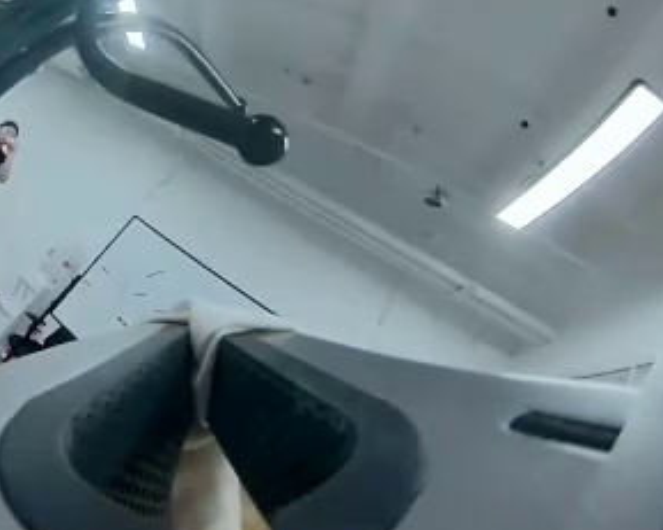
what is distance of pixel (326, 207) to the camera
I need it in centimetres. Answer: approximately 286.7 centimetres
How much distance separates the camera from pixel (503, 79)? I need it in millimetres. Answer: approximately 2433 millimetres
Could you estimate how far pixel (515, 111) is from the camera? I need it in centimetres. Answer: approximately 262.9 centimetres
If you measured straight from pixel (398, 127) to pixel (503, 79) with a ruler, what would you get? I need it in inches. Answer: approximately 40.9 inches
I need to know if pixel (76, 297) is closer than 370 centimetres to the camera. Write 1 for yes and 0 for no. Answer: 1
